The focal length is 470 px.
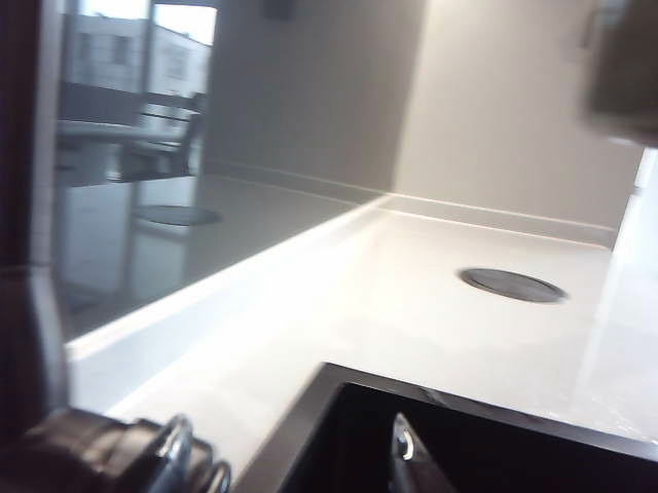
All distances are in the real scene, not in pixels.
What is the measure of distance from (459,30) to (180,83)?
1.042 metres

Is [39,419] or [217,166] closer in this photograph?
[39,419]

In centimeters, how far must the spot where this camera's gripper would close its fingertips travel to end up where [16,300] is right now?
10.1

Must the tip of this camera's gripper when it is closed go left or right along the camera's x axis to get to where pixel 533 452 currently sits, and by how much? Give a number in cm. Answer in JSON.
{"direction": "right", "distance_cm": 15.4}

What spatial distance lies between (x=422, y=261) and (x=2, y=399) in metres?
0.732

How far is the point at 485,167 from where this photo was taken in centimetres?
124.8

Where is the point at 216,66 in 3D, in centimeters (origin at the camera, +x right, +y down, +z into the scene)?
(-10.1, -15.2, 39.1)

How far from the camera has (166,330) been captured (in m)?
0.360

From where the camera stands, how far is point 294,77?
1.802 ft

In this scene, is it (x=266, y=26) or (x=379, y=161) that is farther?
(x=379, y=161)

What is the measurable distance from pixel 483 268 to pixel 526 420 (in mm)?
493

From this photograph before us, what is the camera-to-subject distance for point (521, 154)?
1.219 metres

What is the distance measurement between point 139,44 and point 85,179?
0.310 feet

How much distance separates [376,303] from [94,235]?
0.362 m

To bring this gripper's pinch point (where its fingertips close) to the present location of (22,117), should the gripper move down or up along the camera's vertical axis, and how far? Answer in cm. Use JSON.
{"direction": "up", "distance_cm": 7.5}

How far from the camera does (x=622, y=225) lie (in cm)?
118.8

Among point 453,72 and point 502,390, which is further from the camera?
point 453,72

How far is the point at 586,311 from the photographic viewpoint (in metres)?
0.662

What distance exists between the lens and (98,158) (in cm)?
28.9

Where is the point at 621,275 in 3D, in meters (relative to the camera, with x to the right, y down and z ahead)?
(0.554, 0.055, 0.916)

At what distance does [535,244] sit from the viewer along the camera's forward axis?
1.126 metres

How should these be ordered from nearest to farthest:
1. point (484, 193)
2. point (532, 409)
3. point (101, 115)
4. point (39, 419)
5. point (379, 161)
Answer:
point (39, 419) < point (101, 115) < point (532, 409) < point (379, 161) < point (484, 193)

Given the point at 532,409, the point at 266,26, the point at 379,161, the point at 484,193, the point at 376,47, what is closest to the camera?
the point at 532,409

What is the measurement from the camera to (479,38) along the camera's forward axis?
1188mm

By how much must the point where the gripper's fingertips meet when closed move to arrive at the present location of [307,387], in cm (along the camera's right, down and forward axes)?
(-1.4, 7.2, 27.1)

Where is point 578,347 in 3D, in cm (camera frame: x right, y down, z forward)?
(27.2, 11.3, 53.0)

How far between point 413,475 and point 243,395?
295mm
